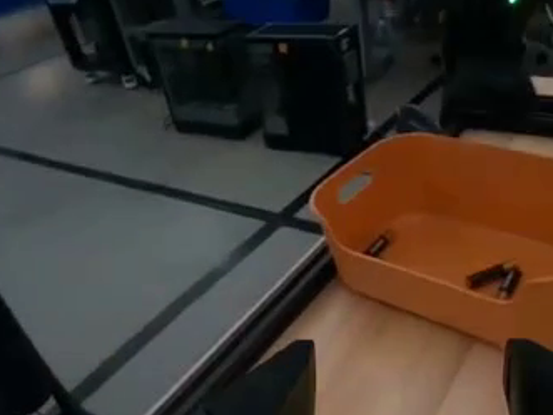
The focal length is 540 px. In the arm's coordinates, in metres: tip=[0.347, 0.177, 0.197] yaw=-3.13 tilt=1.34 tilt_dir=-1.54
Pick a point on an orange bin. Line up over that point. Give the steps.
Orange bin: at (473, 204)
Going straight down, the gripper lands: below the image
Error right in the image ≈ 0.075 m
Error up in the image ≈ 0.334 m
Image right, in the arm's axes = (cos(yaw), sin(yaw)) = (cos(-3.13), sin(-3.13)) = (-1.000, -0.012)
Image up, in the arm's axes = (-sin(yaw), cos(yaw)) = (0.012, -1.000)
Move = error right × image right + error up × image up = 0.075 × (-1.000, -0.012) + 0.334 × (0.012, -1.000) = (-0.071, -0.335) m
New position = tip + move = (0.347, 0.177) + (-0.071, -0.335) = (0.276, -0.158) m
Distance to move = √((-0.071)² + (-0.335)²) = 0.342 m
Lined up already (within 0.02 m)? 0.342 ≥ 0.02, so no
